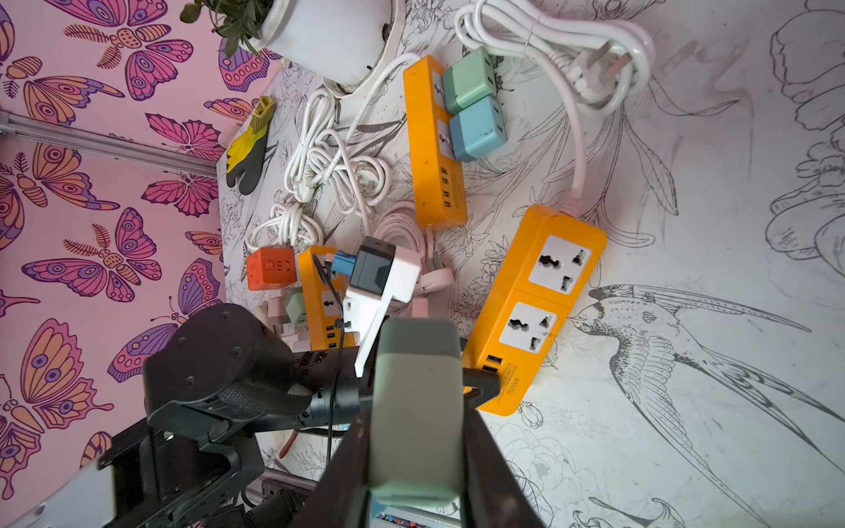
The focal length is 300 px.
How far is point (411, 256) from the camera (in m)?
0.211
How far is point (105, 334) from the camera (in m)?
0.630
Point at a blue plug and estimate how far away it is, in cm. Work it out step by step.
Location: (476, 127)
Opposite edges: (464, 109), (489, 152)
Size in pixels = sqrt((489 - 464)^2 + (152 - 109)^2) = 50 px
True size ≈ 4.5 cm
Distance = focal length * true size / size in pixels = 300 * 4.5 / 50 = 27.0 cm
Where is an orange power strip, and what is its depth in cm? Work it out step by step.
Location: (556, 250)
Opposite edges: (494, 372), (572, 217)
Size in pixels = sqrt((572 - 494)^2 + (372 - 217)^2) = 174 px
True size ≈ 12.1 cm
Distance = focal length * true size / size in pixels = 300 * 12.1 / 174 = 20.9 cm
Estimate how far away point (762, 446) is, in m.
0.179
